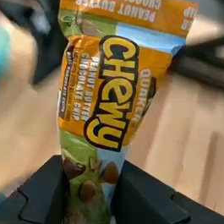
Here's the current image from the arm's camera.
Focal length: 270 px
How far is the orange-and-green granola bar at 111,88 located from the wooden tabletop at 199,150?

17 inches.

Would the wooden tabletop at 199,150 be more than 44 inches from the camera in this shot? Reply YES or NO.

NO.

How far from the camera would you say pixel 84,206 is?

4 inches.

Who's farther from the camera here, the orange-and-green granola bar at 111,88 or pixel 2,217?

The orange-and-green granola bar at 111,88.

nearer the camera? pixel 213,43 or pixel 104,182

Pixel 104,182.

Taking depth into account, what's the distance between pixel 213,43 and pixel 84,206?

18 inches.

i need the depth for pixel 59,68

14 inches.

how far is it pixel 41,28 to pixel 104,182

12 inches.

